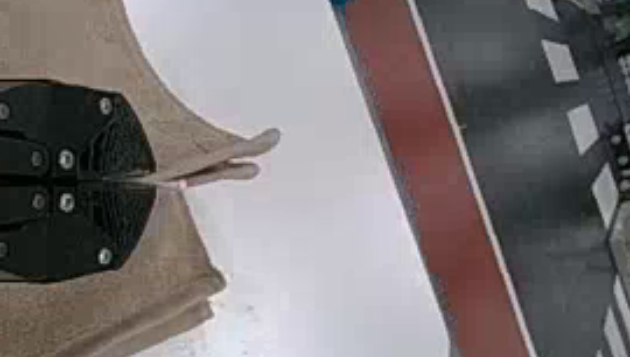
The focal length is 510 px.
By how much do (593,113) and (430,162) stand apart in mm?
5952

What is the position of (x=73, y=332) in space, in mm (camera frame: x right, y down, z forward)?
(-125, 80, 263)

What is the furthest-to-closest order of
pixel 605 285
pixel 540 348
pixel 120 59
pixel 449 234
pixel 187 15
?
pixel 605 285
pixel 540 348
pixel 449 234
pixel 187 15
pixel 120 59

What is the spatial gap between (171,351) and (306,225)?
0.524 feet

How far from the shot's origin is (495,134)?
11.764ft

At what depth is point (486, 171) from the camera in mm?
3231

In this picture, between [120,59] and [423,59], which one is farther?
[423,59]

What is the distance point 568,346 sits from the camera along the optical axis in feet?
11.502

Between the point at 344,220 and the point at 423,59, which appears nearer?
the point at 344,220

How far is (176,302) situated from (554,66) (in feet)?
21.630

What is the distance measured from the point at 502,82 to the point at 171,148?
4169 millimetres

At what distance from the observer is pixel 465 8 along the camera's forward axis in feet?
12.807

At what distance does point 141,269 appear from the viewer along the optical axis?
0.300 meters

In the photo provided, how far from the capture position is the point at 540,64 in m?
5.420

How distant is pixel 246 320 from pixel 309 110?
207mm

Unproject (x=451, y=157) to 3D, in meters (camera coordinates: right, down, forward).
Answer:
(0.788, -0.121, 2.910)

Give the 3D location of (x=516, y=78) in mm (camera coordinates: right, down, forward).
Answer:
(1807, -899, 4488)

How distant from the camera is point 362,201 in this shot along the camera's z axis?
0.502 metres

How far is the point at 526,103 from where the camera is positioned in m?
4.532

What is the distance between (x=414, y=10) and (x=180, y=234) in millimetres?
3005

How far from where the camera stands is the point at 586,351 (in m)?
3.814

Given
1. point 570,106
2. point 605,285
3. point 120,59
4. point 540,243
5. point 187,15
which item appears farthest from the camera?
point 570,106

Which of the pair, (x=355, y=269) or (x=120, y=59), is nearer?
(x=120, y=59)
